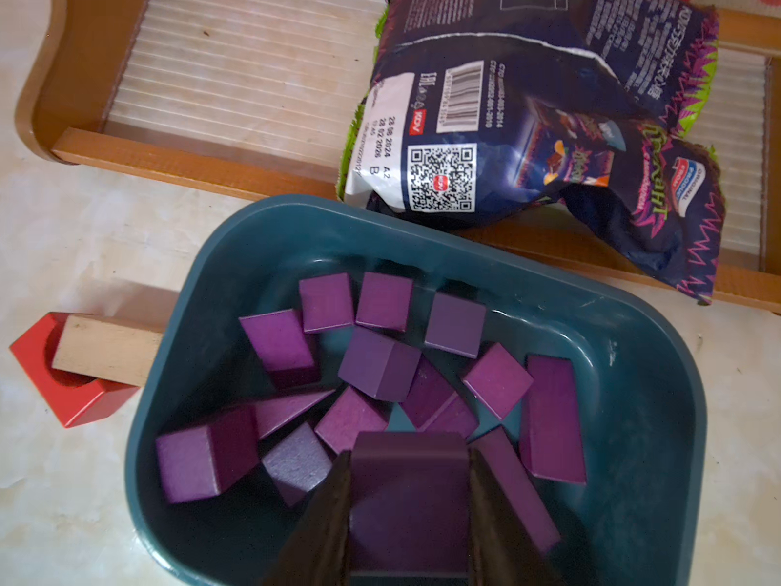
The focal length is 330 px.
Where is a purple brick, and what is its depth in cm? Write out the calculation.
Location: (551, 438)
Edges: (521, 423), (578, 417)
Size in the image = sqrt((578 - 521)^2 + (423 - 417)^2) = 57 px
Actual size ≈ 3.3 cm
Distance = focal length * actual size / size in the image = 330 * 3.3 / 57 = 19.1 cm
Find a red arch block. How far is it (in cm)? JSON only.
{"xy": [82, 399], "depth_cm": 18.3}
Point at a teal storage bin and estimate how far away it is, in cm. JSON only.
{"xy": [626, 519], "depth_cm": 16.7}
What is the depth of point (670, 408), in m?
0.16
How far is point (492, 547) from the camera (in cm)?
6.7
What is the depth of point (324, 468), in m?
0.17
